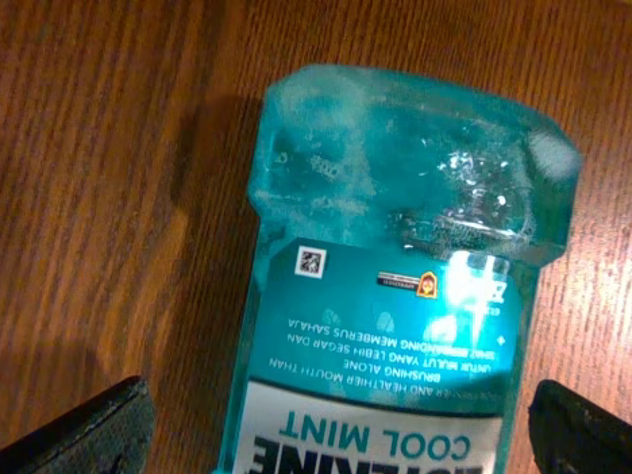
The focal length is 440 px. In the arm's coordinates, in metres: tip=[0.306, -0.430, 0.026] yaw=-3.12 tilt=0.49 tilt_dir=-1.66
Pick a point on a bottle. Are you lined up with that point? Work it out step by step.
Bottle: at (413, 176)
Spot straight below the gripper: (338, 402)
Error right in the picture ≈ 0.015 m
Error up in the picture ≈ 0.049 m
Picture right, in the arm's axes = (cos(yaw), sin(yaw)) = (cos(-3.12), sin(-3.12)) = (-1.000, -0.022)
Picture up, in the arm's axes = (-sin(yaw), cos(yaw)) = (0.022, -1.000)
Move = error right × picture right + error up × picture up = 0.015 × (-1.000, -0.022) + 0.049 × (0.022, -1.000) = (-0.014, -0.049) m
Goal = tip + move = (0.306, -0.430) + (-0.014, -0.049) = (0.292, -0.479) m
Length of the move = √((-0.014)² + (-0.049)²) = 0.051 m
Lined up (within 0.02 m)? 0.051 ≥ 0.02, so no
